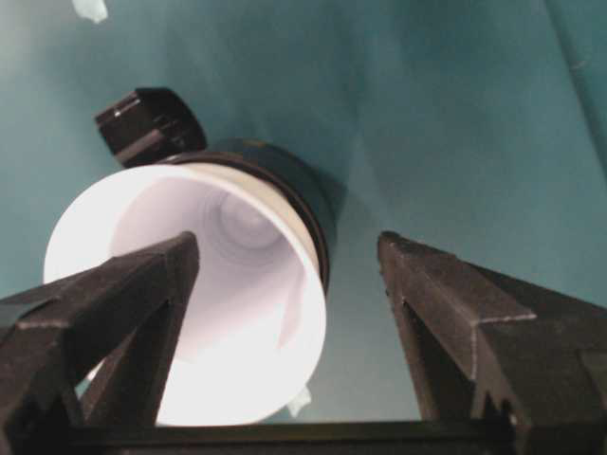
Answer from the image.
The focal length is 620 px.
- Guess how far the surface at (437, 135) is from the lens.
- 24.4 centimetres.
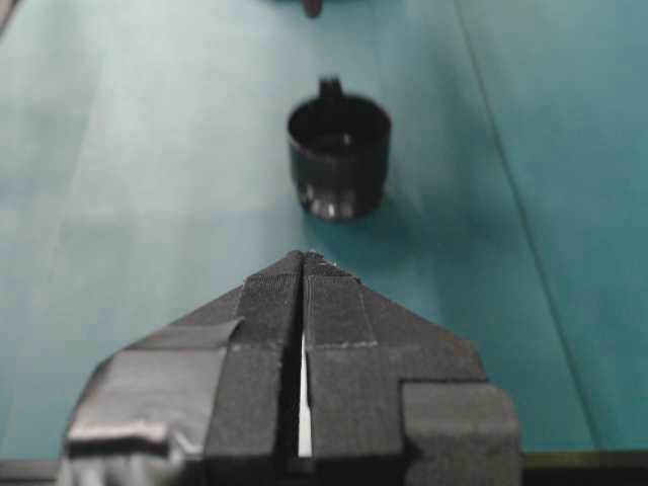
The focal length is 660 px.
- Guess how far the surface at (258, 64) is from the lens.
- 57.9 centimetres.
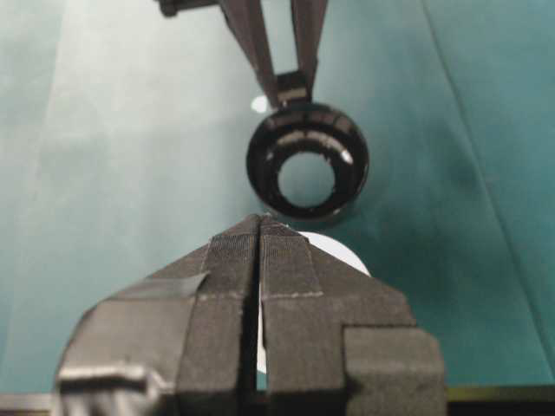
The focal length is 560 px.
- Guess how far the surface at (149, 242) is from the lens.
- 39.4 centimetres.
